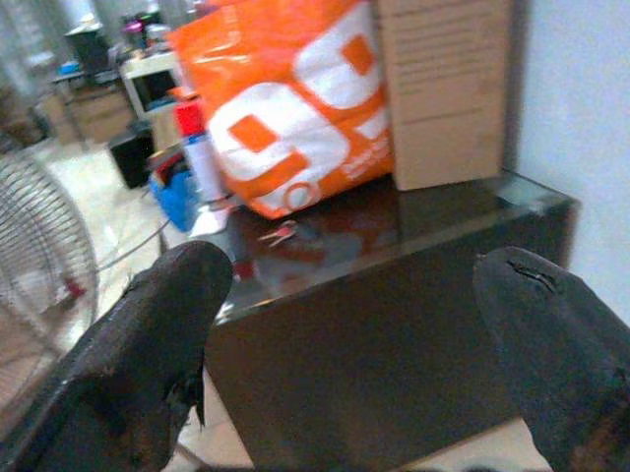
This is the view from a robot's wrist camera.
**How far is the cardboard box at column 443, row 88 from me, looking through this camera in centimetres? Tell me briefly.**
Estimated at 55.3 cm.

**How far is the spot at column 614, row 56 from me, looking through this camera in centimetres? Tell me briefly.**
Estimated at 48.0 cm.

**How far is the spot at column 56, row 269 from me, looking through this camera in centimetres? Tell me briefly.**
Estimated at 51.2 cm.

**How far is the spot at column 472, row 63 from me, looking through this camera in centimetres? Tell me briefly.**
Estimated at 53.3 cm.

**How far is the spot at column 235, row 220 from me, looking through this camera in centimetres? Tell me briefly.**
Estimated at 66.2 cm.

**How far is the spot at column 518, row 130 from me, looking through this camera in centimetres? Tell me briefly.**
Estimated at 63.7 cm.

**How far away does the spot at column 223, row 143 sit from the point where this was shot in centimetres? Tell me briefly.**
Estimated at 59.3 cm.

